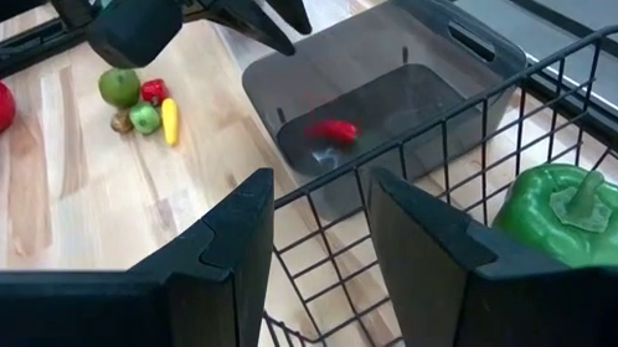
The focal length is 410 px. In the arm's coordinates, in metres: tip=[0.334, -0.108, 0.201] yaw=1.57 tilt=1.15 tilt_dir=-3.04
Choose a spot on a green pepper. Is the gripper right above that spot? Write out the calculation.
Green pepper: at (573, 216)
Going straight down, the gripper lands: below the image
Error right in the image: about 0.118 m
Error up in the image: about 0.054 m
Image right, in the arm's axes = (cos(yaw), sin(yaw)) = (cos(1.57), sin(1.57)) = (0.001, 1.000)
Image up, in the arm's axes = (-sin(yaw), cos(yaw)) = (-1.000, 0.001)
Move = error right * image right + error up * image up = 0.118 * (0.001, 1.000) + 0.054 * (-1.000, 0.001) = (-0.054, 0.118) m
New position = tip + move = (0.334, -0.108) + (-0.054, 0.118) = (0.280, 0.010) m
Distance to move = sqrt((-0.054)^2 + 0.118^2) = 0.130 m
Lined up (within 0.02 m)? 0.130 >= 0.02, so no
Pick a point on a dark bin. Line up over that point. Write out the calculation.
Dark bin: at (458, 34)
Going straight down, the gripper lands: below the image
Error right in the image: about 0.110 m
Error up in the image: about 0.245 m
Image right, in the arm's axes = (cos(yaw), sin(yaw)) = (cos(1.57), sin(1.57)) = (0.001, 1.000)
Image up, in the arm's axes = (-sin(yaw), cos(yaw)) = (-1.000, 0.001)
Move = error right * image right + error up * image up = 0.110 * (0.001, 1.000) + 0.245 * (-1.000, 0.001) = (-0.245, 0.110) m
New position = tip + move = (0.334, -0.108) + (-0.245, 0.110) = (0.089, 0.002) m
Distance to move = sqrt((-0.245)^2 + 0.110^2) = 0.269 m
Lined up already (within 0.02 m)? 0.269 >= 0.02, so no
